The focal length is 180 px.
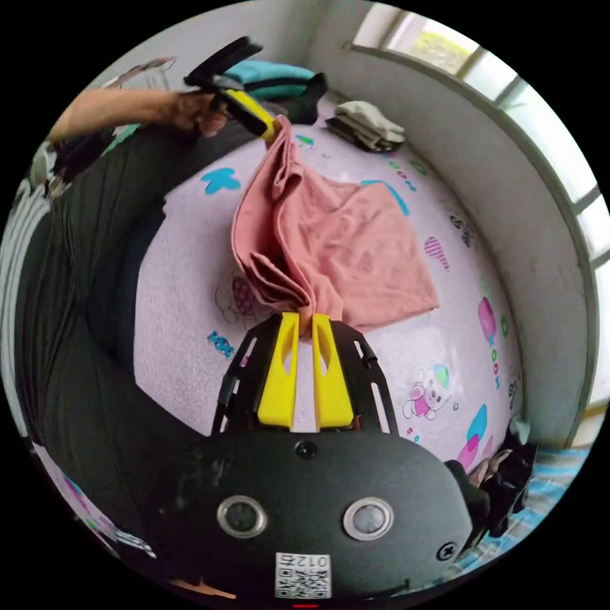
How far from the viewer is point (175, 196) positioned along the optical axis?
0.35m

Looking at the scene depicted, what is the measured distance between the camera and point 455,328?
448 mm

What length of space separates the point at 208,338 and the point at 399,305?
1.330ft

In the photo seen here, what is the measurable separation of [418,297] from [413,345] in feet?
0.40

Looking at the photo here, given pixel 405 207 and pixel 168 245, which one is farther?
pixel 405 207

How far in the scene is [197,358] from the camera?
294mm

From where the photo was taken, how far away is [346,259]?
0.35m

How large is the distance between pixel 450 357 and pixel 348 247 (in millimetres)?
447

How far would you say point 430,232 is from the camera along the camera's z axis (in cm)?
51.4

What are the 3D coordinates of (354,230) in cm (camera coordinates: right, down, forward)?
(11.6, -18.2, 37.3)

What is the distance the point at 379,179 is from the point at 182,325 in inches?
29.79

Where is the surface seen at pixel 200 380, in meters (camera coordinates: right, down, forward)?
(-0.190, 0.129, 0.285)

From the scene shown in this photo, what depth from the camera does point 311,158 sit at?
1.551 feet

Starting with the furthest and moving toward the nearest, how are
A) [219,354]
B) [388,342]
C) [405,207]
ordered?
[405,207], [388,342], [219,354]

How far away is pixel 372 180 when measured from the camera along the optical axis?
0.51 metres

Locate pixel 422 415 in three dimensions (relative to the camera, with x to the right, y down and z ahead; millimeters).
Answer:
(320, 280, 365)

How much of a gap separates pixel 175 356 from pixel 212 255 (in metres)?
0.22

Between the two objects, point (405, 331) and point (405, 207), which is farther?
point (405, 207)

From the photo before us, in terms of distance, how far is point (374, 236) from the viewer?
381 mm

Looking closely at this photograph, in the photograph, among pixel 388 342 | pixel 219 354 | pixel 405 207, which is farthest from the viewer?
pixel 405 207

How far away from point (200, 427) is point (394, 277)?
0.51 metres

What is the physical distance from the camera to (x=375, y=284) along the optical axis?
36.1 cm
